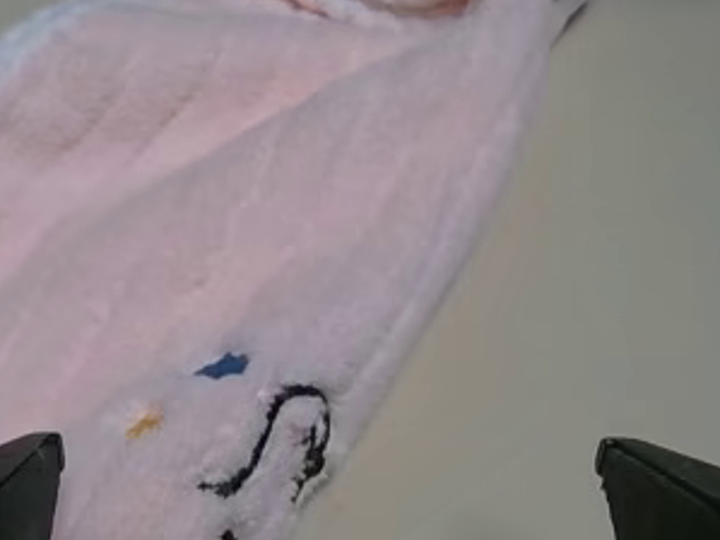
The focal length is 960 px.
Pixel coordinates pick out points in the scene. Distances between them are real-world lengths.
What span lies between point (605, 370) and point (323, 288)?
6.1cm

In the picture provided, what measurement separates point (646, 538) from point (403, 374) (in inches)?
3.29

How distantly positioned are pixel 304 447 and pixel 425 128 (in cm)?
7.9

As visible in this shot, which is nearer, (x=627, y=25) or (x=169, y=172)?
(x=169, y=172)

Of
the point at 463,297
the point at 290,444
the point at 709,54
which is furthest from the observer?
the point at 709,54

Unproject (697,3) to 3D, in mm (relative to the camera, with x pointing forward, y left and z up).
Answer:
(305, -99, 78)

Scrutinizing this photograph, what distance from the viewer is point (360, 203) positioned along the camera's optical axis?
7.60 inches

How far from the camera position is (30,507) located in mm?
101

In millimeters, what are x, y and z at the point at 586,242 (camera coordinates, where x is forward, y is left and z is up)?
(222, -50, 5)

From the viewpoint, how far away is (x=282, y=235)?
0.186 metres

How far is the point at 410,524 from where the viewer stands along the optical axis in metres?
0.164

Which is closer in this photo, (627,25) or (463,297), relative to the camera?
(463,297)

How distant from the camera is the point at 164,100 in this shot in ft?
0.662

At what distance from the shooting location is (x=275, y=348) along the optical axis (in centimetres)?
16.4

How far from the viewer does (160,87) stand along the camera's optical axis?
20.2 centimetres

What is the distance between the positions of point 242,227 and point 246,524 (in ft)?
0.208

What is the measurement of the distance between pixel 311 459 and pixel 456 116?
0.281 ft

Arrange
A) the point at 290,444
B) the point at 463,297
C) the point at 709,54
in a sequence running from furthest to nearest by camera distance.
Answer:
the point at 709,54 → the point at 463,297 → the point at 290,444

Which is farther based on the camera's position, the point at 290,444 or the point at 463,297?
the point at 463,297

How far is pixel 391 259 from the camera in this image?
186mm

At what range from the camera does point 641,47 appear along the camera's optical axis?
284mm

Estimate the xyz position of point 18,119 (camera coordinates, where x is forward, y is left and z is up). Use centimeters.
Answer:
(18.7, 6.9, 3.0)

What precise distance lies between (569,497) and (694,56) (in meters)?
0.158
